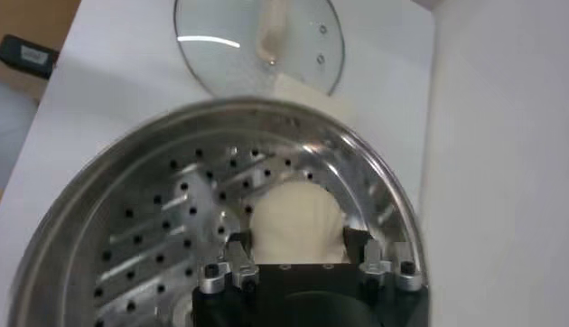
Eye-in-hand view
### Report the depth value at the spot at pixel (204, 179).
A) 160 mm B) 278 mm
B

### Give the depth of the spot at pixel (43, 314) relative to the camera.
A) 500 mm B) 190 mm C) 117 mm D) 308 mm
B

### Would you say the spot at pixel (83, 135) sits under 600 mm away from the camera?
A) No B) Yes
B

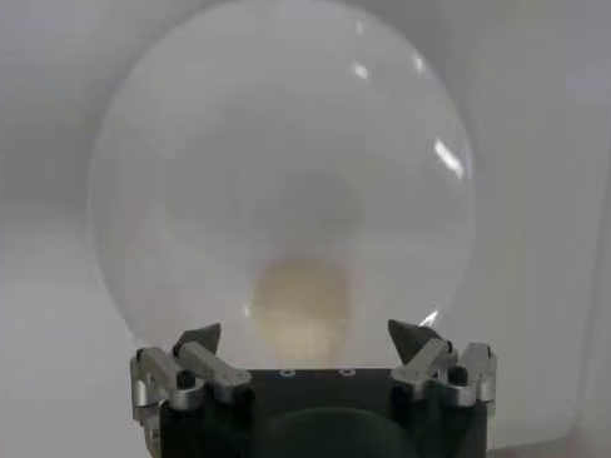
### Report the depth value at the spot at pixel (386, 91).
A) 607 mm B) 343 mm
B

### Give the depth of the spot at pixel (178, 293) relative to the camera.
A) 1523 mm B) 895 mm C) 309 mm D) 526 mm
C

### Would you say the spot at pixel (135, 198) sits under 500 mm away from the camera?
A) No B) Yes
B

